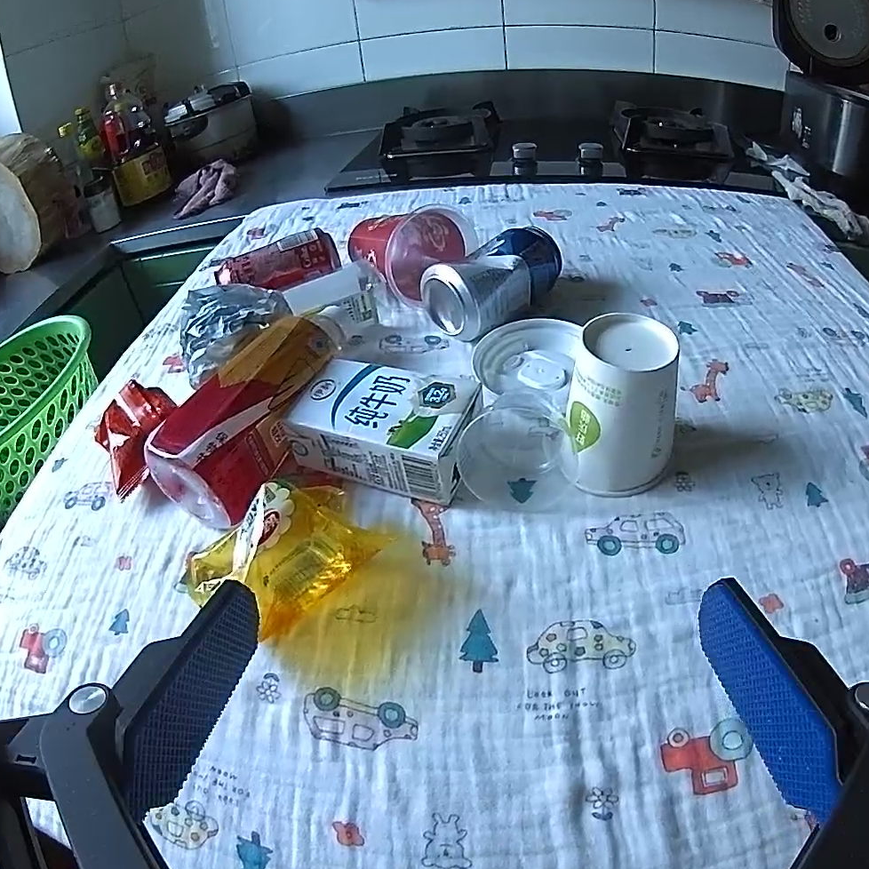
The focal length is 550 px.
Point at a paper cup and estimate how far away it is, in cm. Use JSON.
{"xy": [620, 414], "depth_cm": 27.0}
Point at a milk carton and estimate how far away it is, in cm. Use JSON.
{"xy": [378, 426], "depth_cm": 30.0}
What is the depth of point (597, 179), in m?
0.739
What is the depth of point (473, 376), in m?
0.393
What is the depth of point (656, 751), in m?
0.200
